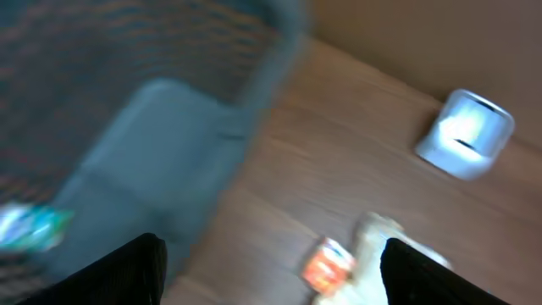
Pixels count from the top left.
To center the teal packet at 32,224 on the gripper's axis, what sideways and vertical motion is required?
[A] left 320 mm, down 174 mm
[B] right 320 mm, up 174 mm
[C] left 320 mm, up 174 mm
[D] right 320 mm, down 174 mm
[A] left 320 mm, down 174 mm
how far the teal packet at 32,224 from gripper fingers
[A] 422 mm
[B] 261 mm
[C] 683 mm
[A] 422 mm
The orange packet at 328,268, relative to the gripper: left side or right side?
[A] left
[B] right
[B] right
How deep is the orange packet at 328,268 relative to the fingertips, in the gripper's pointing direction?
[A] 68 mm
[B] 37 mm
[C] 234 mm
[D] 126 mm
[C] 234 mm
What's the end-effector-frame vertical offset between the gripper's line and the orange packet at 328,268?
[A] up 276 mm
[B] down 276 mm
[B] down 276 mm
